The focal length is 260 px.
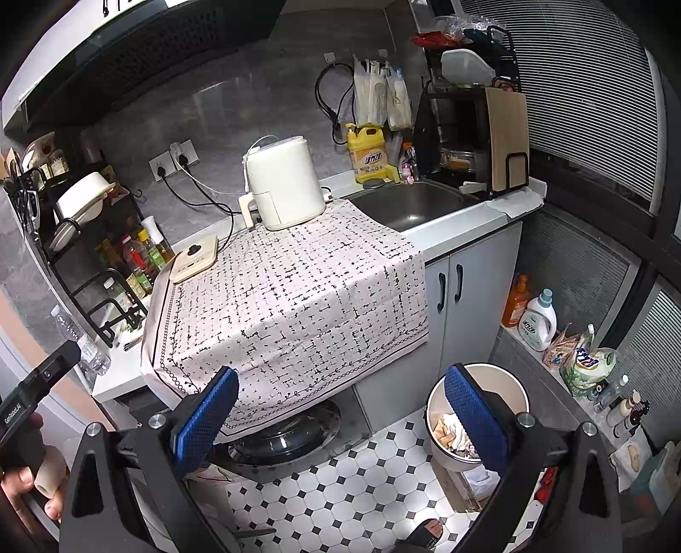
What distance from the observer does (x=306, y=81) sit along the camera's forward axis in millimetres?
711

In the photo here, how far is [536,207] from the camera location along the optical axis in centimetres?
59.9

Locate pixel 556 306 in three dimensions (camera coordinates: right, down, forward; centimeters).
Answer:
(82.7, 5.8, 75.0)

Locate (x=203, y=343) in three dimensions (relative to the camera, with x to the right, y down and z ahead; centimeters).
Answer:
(-27.6, 10.6, 47.0)

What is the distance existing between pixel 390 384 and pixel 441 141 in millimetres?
926

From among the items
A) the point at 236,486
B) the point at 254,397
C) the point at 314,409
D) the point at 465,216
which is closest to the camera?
the point at 254,397

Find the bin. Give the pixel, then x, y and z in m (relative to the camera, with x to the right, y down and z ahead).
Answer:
(500, 383), at (0.386, 0.222, 0.517)

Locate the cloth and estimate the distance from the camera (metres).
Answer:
(298,289), 0.532 metres

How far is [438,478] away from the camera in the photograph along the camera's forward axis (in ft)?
2.824

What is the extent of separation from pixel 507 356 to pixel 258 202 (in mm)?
1166

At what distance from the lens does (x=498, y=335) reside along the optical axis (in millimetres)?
997

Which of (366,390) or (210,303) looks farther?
(366,390)

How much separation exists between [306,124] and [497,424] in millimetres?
1005

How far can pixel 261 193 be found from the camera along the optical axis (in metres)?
0.699

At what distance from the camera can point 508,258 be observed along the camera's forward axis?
71.8 cm

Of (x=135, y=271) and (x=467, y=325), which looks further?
(x=467, y=325)

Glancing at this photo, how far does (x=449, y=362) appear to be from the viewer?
0.928 metres

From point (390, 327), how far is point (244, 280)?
37.1 centimetres

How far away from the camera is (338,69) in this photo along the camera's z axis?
711mm
